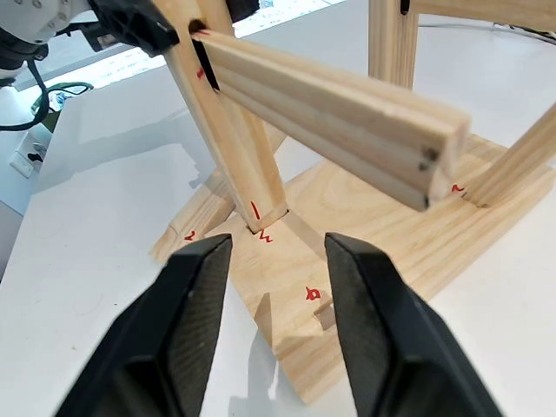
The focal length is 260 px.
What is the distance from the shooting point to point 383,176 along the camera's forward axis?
7.2 centimetres

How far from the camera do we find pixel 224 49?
104 mm

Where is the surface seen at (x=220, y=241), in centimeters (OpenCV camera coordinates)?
(-2.0, 0.6, 9.2)

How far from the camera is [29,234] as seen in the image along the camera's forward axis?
300 mm

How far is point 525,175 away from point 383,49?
0.117 m

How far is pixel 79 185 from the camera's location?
0.338m

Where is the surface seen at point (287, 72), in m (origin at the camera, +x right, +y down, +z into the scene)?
(0.003, -0.046, 0.081)

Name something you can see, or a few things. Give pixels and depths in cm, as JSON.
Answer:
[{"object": "board", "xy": [390, 235], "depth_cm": 19.6}]

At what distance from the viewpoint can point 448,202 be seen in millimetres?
203

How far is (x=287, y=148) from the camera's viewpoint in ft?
0.981

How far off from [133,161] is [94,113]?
0.205 m

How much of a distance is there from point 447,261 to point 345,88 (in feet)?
0.533

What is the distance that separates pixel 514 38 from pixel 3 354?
0.658 metres

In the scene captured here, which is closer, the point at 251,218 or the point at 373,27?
the point at 373,27

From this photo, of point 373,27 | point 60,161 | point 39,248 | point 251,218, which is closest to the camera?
point 373,27

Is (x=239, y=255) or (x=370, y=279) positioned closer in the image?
(x=370, y=279)

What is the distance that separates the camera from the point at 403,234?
0.640ft

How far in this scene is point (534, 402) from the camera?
134 mm
